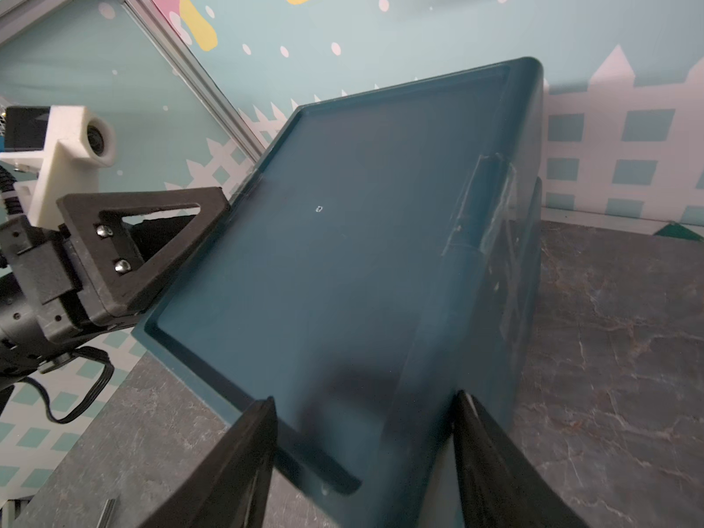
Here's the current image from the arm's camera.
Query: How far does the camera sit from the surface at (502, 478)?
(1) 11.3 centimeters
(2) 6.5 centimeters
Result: 2
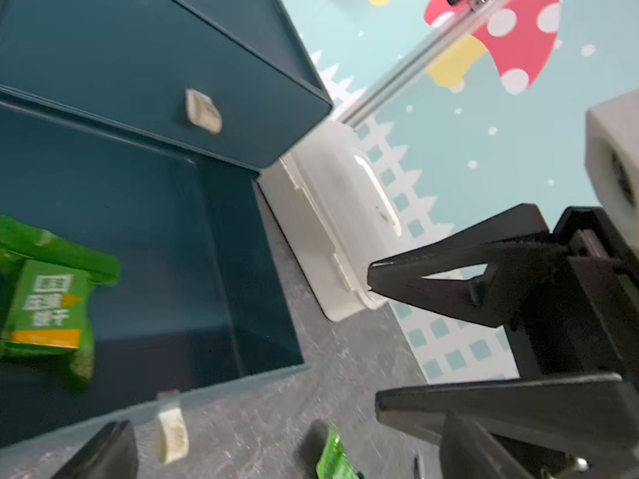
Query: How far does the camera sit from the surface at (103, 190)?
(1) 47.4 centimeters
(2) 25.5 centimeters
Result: 2
